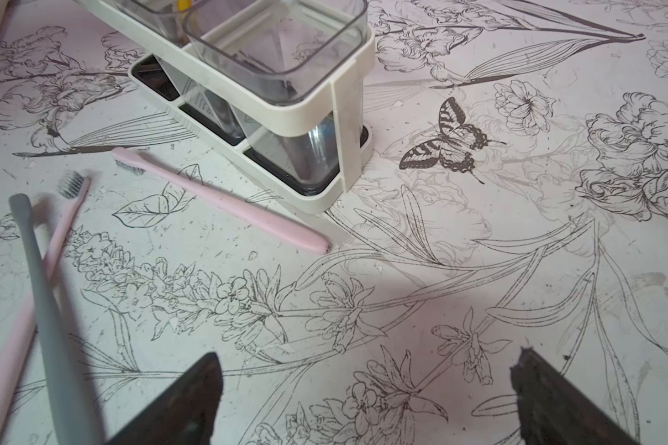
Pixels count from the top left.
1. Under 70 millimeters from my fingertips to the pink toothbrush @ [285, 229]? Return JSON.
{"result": false}
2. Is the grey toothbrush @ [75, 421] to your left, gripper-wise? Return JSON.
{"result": true}
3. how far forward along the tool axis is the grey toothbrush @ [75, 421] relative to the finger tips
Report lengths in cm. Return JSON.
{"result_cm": 3.3}
